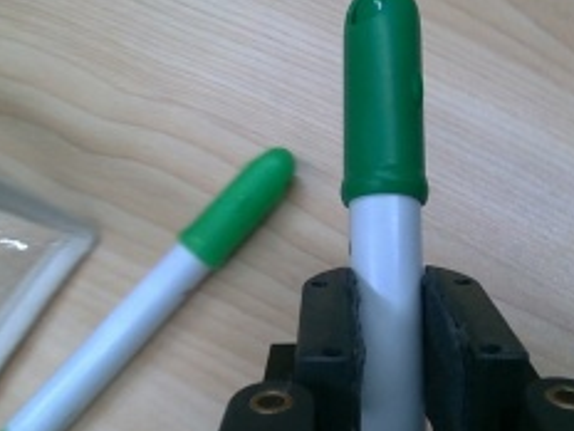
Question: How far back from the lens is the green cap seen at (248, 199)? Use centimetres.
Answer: It's about 17.8 cm away.

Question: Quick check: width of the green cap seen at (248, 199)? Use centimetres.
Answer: roughly 1.6 cm

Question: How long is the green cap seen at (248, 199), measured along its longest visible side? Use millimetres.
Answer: 44 mm.

